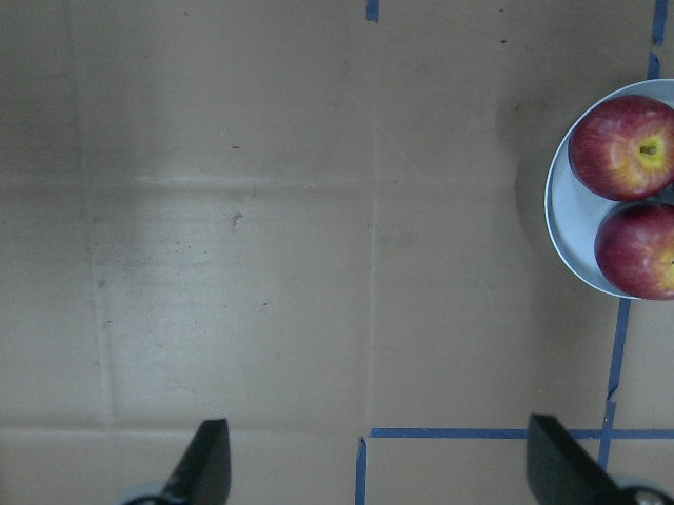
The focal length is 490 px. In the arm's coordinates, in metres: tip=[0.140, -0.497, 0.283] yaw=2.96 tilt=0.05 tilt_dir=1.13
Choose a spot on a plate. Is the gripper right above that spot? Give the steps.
Plate: pixel (576, 210)
Spot straight below the gripper: (357, 274)
Offset right in the picture ≈ 0.186 m
Offset up in the picture ≈ 0.056 m
Picture right, in the arm's axes = (cos(yaw), sin(yaw)) = (cos(2.96), sin(2.96)) = (-0.984, 0.181)
Picture up, in the arm's axes = (-sin(yaw), cos(yaw)) = (-0.181, -0.984)
Move = offset right * picture right + offset up * picture up = 0.186 * (-0.984, 0.181) + 0.056 * (-0.181, -0.984) = (-0.193, -0.021) m
Goal = tip + move = (0.140, -0.497) + (-0.193, -0.021) = (-0.053, -0.518) m
Length of the move = sqrt((-0.193)^2 + (-0.021)^2) = 0.194 m
Lined up (within 0.02 m)? 0.194 >= 0.02, so no
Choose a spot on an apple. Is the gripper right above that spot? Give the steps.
Apple: pixel (621, 144)
Spot straight below the gripper: (357, 274)
Offset right in the picture ≈ 0.187 m
Offset up in the picture ≈ 0.106 m
Picture right, in the arm's axes = (cos(yaw), sin(yaw)) = (cos(2.96), sin(2.96)) = (-0.984, 0.181)
Picture up, in the arm's axes = (-sin(yaw), cos(yaw)) = (-0.181, -0.984)
Move = offset right * picture right + offset up * picture up = 0.187 * (-0.984, 0.181) + 0.106 * (-0.181, -0.984) = (-0.203, -0.070) m
Goal = tip + move = (0.140, -0.497) + (-0.203, -0.070) = (-0.063, -0.567) m
Length of the move = sqrt((-0.203)^2 + (-0.070)^2) = 0.215 m
Lined up (within 0.02 m)? 0.215 >= 0.02, so no
